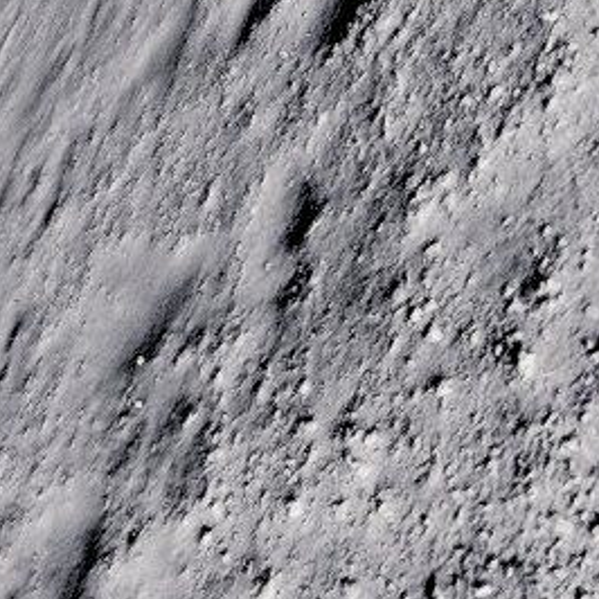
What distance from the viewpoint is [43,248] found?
275 inches

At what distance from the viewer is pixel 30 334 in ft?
21.4

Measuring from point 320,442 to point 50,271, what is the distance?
13.7ft

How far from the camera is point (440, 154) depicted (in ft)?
11.2

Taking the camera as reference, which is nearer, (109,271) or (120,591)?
(120,591)

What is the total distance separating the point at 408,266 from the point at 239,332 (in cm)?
117

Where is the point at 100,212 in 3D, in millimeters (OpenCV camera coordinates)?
(-1785, -780, 6174)

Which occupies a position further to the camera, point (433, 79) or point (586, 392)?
point (433, 79)

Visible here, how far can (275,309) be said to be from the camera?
3943 millimetres

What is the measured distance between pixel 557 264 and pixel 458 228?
19.1 inches

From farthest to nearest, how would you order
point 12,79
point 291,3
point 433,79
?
point 12,79, point 291,3, point 433,79

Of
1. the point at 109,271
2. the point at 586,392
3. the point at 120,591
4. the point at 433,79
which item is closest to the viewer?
the point at 586,392

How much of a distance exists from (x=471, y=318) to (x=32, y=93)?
27.1 feet

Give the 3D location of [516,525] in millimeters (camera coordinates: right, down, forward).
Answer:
(678, 724, 2664)

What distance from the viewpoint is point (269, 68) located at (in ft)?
15.6

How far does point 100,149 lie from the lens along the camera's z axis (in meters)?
6.66

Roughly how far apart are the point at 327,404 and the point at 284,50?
2.45 meters

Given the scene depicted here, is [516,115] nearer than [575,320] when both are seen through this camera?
No

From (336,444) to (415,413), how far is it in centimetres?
43

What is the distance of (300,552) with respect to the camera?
3313 mm

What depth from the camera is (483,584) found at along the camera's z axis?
269 cm

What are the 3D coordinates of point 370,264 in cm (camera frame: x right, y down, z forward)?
(31, -18, 352)

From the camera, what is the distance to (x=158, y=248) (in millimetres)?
5152
